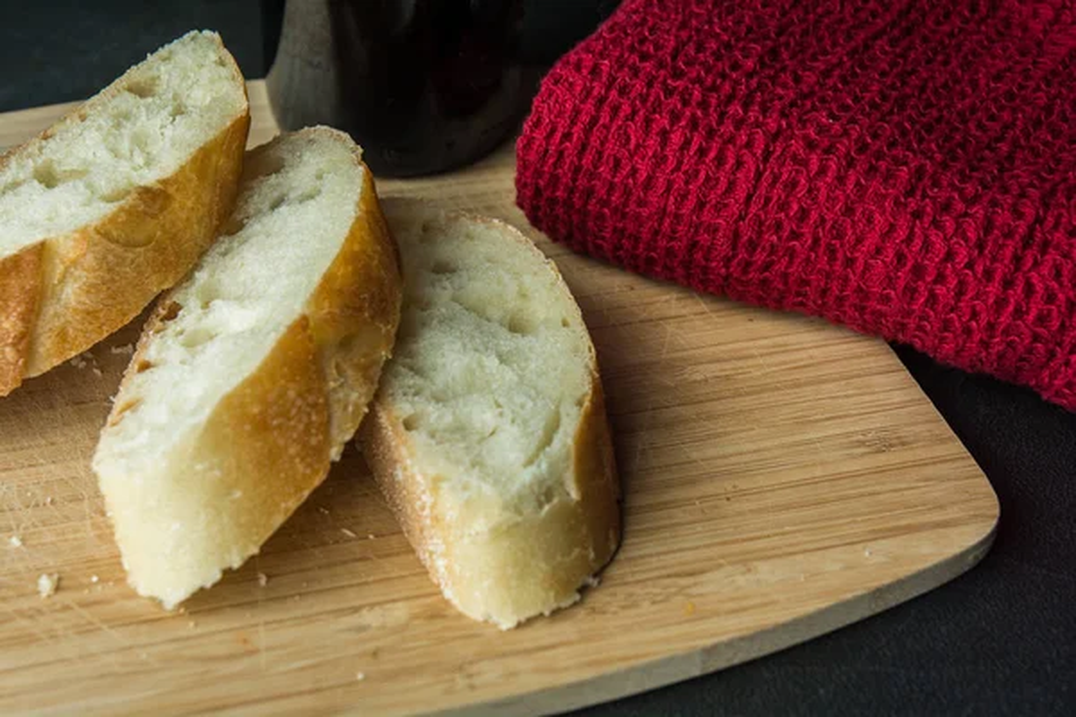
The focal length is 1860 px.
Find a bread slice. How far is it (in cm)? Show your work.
Location: (251, 368)
Edge pixels: (144, 594), (355, 146)
Apparent size = √((355 − 144)² + (594 − 146)²) = 495 px
Physical size ≈ 9.5 cm
Distance = focal length × physical size ÷ apparent size = 1860 × 9.5 ÷ 495 = 35.7 cm
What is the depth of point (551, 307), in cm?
39.3
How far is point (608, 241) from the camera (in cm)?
43.3
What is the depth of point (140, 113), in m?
0.412
